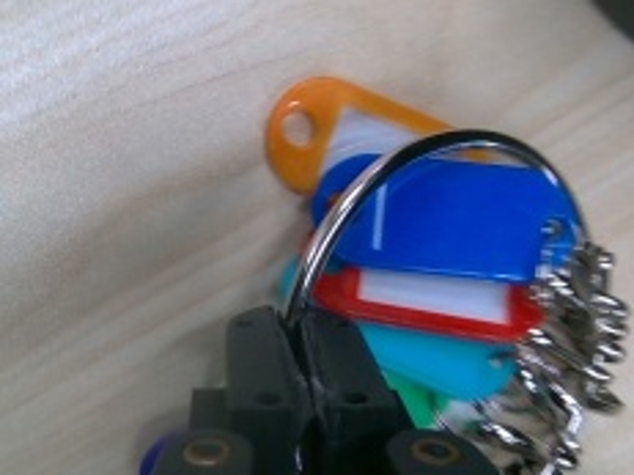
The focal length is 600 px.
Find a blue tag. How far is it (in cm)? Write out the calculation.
Location: (459, 215)
Opposite edges: (453, 273), (464, 164)
Span in the image = √((464 − 453)² + (273 − 164)²) = 110 px
True span ≈ 1.7 cm
Depth = focal length × true span / span in the image = 600 × 1.7 / 110 = 9.3 cm
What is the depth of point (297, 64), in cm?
11.1
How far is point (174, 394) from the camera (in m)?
0.122
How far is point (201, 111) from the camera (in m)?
0.110
